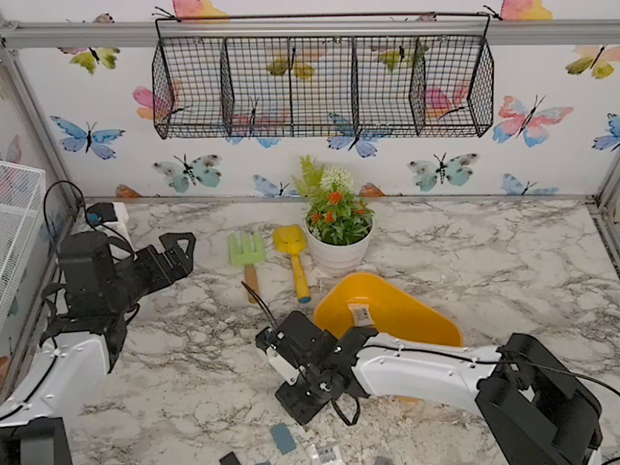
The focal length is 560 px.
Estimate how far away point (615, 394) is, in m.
0.493
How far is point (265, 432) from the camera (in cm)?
90.4
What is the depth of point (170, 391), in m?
0.954
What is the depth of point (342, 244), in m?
1.017
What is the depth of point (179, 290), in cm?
108.6
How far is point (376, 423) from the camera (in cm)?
91.7
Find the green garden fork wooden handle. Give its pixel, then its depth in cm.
(244, 253), 113.7 cm
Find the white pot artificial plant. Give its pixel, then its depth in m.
(338, 223), 0.986 m
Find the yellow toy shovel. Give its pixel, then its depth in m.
(291, 239), 1.136 m
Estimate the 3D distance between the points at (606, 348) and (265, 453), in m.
0.632
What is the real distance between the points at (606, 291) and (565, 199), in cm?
25.1
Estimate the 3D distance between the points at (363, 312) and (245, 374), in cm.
24.2
